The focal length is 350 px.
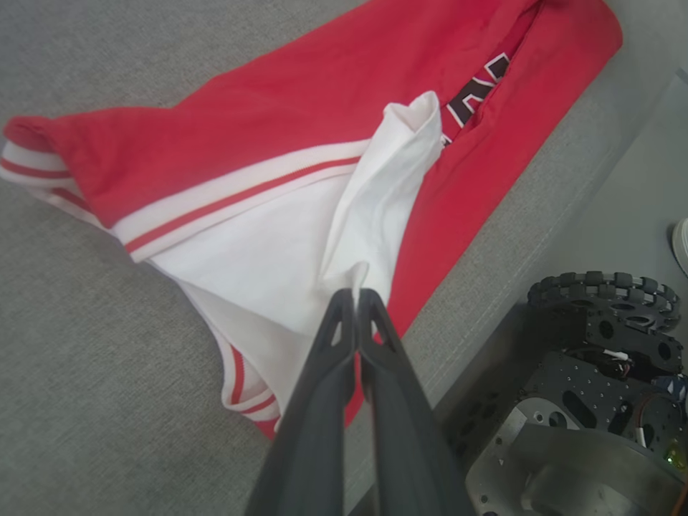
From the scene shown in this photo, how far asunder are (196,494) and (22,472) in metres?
0.066

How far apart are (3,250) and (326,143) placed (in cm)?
15.1

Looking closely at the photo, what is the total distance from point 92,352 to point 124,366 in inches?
0.55

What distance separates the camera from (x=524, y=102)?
0.229 meters

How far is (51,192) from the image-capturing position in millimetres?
150

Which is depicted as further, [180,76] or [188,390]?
[180,76]

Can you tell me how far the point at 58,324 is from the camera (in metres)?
0.152

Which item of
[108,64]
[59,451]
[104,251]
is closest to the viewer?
[59,451]

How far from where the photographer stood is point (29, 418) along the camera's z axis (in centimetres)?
13.9

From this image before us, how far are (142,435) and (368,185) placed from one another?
0.473ft

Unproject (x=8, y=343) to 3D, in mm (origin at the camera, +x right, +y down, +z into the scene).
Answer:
(-138, 35, 144)

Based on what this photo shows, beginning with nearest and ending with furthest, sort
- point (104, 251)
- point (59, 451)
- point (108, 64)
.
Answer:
point (59, 451), point (104, 251), point (108, 64)

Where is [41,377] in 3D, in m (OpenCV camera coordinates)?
(-0.124, 0.049, 0.144)

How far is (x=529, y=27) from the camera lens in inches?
9.25

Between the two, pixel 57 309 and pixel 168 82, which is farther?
pixel 168 82

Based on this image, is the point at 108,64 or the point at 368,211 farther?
the point at 108,64

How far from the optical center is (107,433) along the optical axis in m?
0.146

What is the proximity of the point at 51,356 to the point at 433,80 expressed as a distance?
0.237 m

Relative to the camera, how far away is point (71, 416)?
144 millimetres

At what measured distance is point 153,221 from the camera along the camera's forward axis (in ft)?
0.469

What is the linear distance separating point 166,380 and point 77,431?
37 mm

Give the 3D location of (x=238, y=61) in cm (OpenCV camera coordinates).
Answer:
(-6.4, -11.9, 22.0)

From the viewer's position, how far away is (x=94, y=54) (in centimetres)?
19.8
